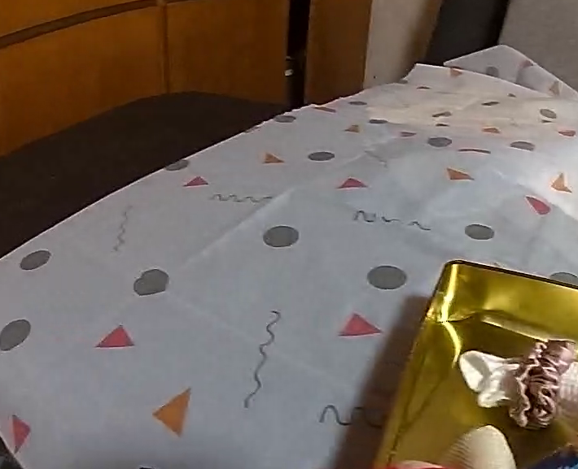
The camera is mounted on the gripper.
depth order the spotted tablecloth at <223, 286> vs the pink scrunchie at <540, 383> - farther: the spotted tablecloth
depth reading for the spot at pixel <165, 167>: 59.3 cm
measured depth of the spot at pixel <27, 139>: 78.9 cm
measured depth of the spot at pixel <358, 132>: 66.1 cm
